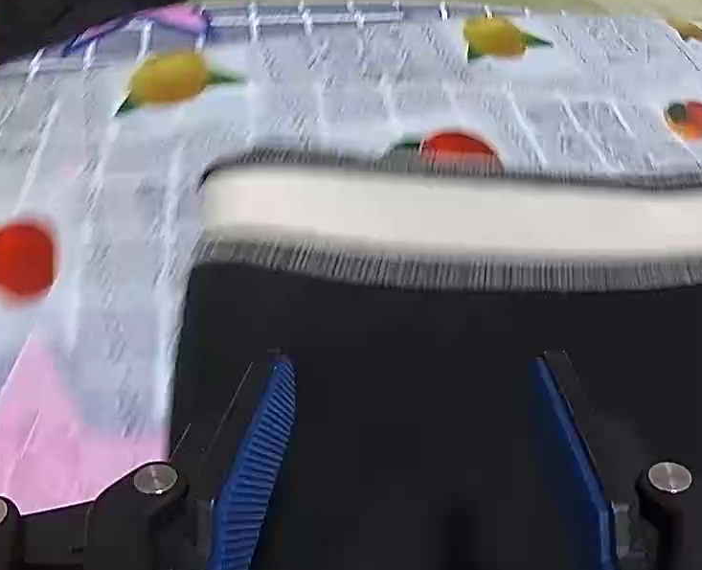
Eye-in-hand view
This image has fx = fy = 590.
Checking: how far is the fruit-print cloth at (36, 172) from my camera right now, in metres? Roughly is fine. 0.29 m
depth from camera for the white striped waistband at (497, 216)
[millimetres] 203 mm
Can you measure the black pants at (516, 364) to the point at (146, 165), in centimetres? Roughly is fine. 22 cm
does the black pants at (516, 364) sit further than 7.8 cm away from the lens yes
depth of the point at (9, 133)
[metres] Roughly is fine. 0.31 m
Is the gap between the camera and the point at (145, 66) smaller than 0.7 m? yes
